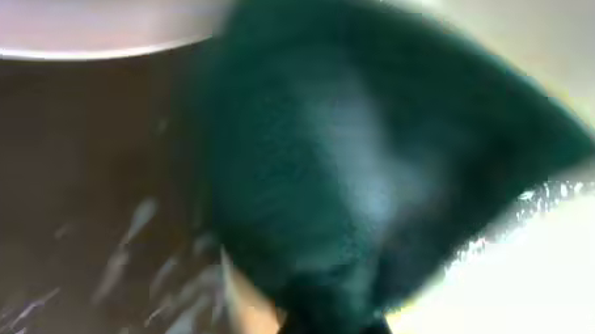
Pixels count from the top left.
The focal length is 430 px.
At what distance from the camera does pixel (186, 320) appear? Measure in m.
0.130 m.

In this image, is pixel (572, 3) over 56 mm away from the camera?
Yes.

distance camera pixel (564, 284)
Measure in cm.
16.3 cm, roughly.

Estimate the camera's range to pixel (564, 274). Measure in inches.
Depth: 6.4 in.

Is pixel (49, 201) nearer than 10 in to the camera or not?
Yes.

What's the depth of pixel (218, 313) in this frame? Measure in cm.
Close to 13.1 cm.

